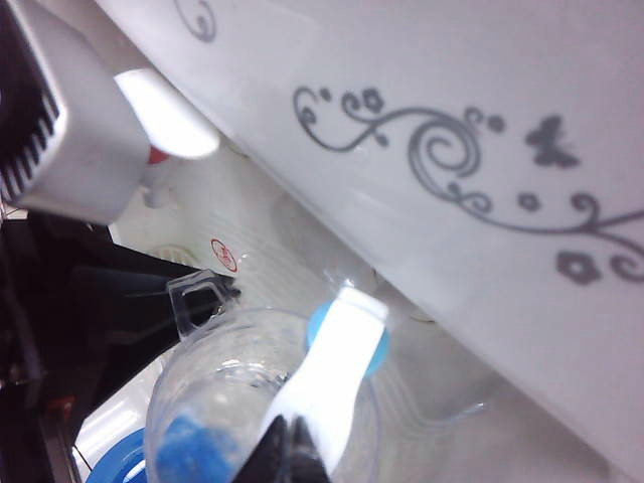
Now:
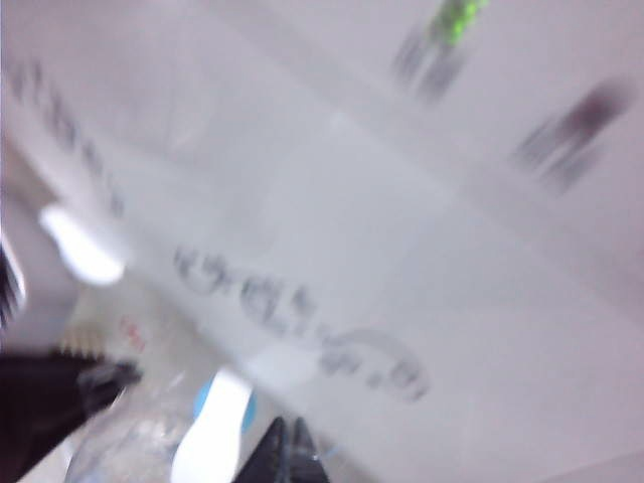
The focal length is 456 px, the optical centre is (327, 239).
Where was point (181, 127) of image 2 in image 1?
out of view
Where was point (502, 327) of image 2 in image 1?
out of view
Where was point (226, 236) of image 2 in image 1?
[401, 30]
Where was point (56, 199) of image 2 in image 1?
[131, 51]
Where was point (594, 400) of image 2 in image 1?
out of view
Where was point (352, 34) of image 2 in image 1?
out of view
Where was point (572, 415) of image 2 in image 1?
out of view
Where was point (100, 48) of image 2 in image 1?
out of view
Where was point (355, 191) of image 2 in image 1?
out of view
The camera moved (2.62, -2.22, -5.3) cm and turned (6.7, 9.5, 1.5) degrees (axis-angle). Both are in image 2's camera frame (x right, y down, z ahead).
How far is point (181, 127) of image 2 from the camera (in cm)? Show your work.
In image 1: out of view, so can't triangulate
Depth: about 11.4 cm
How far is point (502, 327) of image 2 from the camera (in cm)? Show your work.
In image 1: out of view, so can't triangulate
Depth: about 8.9 cm
